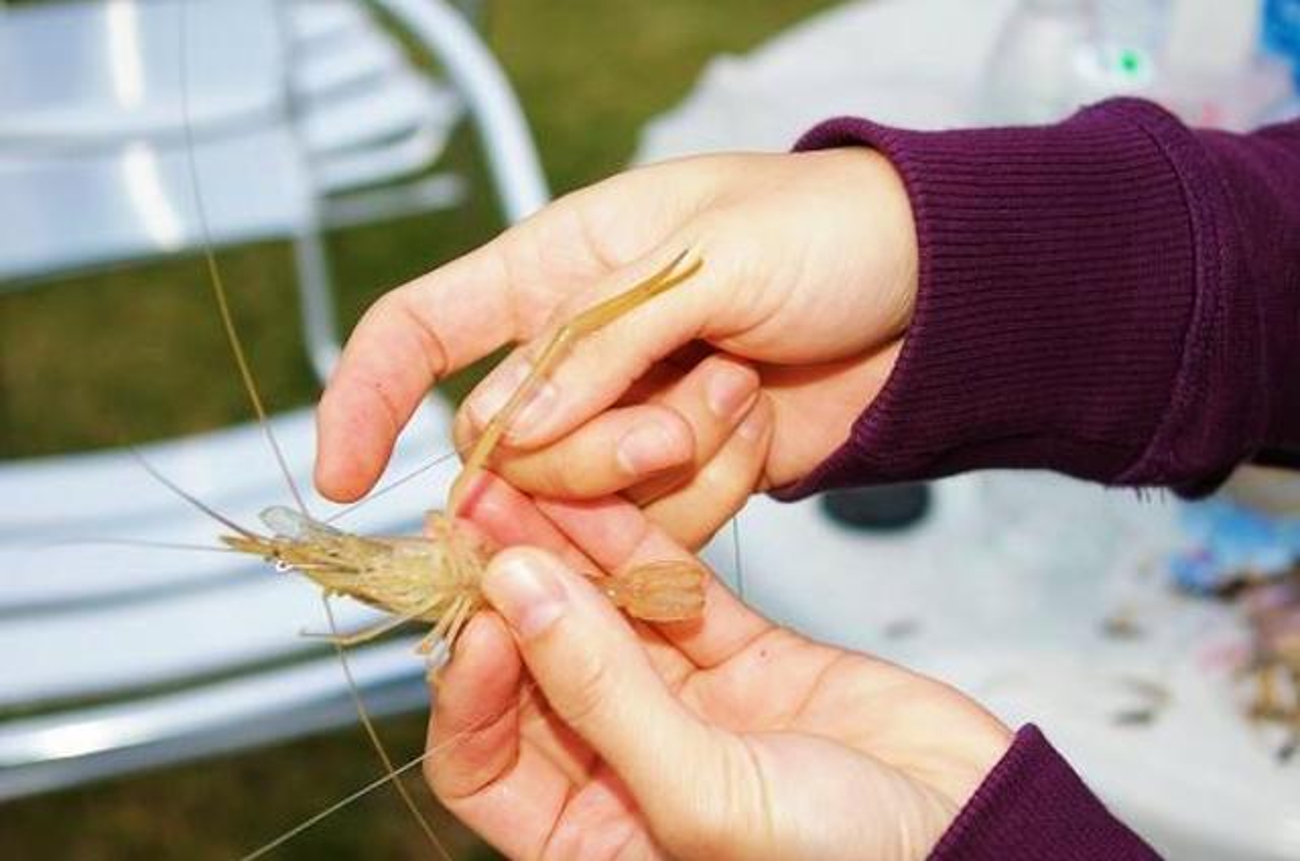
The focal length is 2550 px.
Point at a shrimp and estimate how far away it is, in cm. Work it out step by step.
Pixel: (453, 545)
Endpoints: (328, 593), (697, 269)
Span in pixels = √((697 - 328)² + (593 - 269)²) = 491 px
Actual span ≈ 10.0 cm
Depth = focal length · actual span / span in pixels = 2550 · 10.0 / 491 = 51.9 cm
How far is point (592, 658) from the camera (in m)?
0.459
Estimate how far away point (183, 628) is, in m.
0.690
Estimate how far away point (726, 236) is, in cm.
50.9
